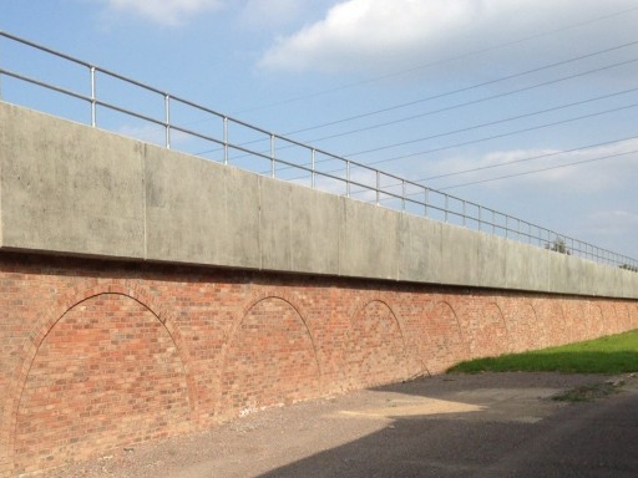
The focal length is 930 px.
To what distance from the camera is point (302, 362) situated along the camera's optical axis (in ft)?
55.4

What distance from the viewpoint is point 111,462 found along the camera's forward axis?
35.8 feet

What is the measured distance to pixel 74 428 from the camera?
10588 millimetres

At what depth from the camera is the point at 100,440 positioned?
11.0 meters

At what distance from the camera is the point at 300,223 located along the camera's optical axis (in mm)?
16495

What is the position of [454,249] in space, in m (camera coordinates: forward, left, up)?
(25.47, -3.59, -0.28)

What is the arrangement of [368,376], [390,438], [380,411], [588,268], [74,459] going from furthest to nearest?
[588,268], [368,376], [380,411], [390,438], [74,459]

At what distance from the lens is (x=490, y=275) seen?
93.8 feet

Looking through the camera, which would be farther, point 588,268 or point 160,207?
point 588,268

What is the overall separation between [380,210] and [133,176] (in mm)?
9576

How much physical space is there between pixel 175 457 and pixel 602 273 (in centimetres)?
4107

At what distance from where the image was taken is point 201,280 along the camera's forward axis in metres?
13.6

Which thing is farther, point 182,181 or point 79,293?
point 182,181

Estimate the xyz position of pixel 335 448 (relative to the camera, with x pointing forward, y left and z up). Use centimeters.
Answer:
(1188, -21, -266)

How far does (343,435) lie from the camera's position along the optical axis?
1301cm

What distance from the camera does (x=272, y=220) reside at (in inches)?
609

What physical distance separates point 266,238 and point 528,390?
7780mm

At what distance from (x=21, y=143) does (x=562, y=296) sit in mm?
33572

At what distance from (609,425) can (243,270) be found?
588 centimetres

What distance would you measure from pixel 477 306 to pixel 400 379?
6.93m

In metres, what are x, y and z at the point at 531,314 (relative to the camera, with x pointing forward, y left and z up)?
(34.85, -7.67, -2.74)

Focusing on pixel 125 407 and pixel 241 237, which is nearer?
pixel 125 407

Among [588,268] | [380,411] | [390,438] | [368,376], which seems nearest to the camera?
[390,438]
